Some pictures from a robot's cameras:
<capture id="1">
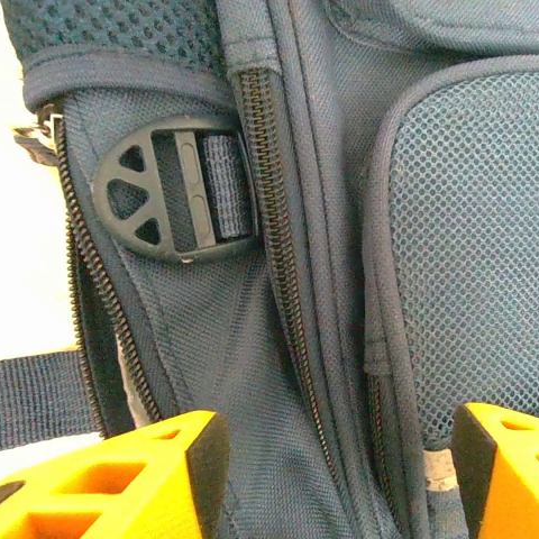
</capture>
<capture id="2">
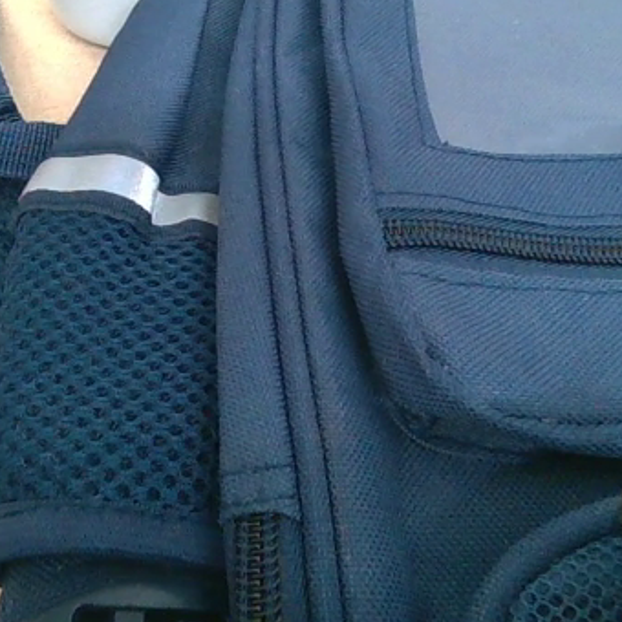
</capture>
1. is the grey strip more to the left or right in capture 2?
left
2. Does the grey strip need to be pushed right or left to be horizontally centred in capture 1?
right
